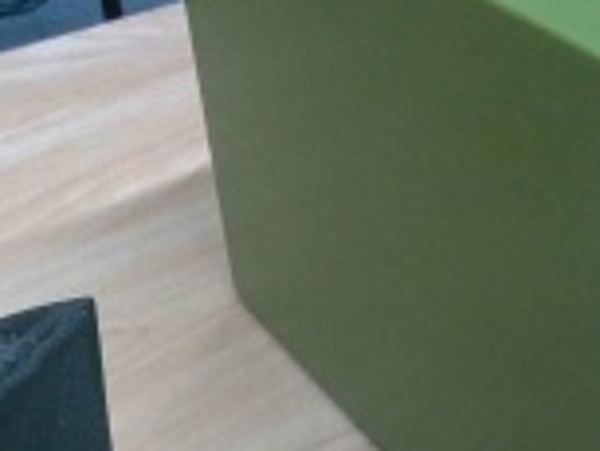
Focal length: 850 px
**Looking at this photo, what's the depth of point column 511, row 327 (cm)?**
approx. 13.7 centimeters

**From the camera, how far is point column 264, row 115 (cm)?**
approx. 19.4 centimeters

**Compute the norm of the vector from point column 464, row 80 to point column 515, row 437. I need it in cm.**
approx. 6.6 centimeters

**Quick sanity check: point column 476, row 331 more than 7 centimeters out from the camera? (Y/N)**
Y

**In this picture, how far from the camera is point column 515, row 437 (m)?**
approx. 0.149 meters

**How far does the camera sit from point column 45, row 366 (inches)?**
approx. 3.3 inches

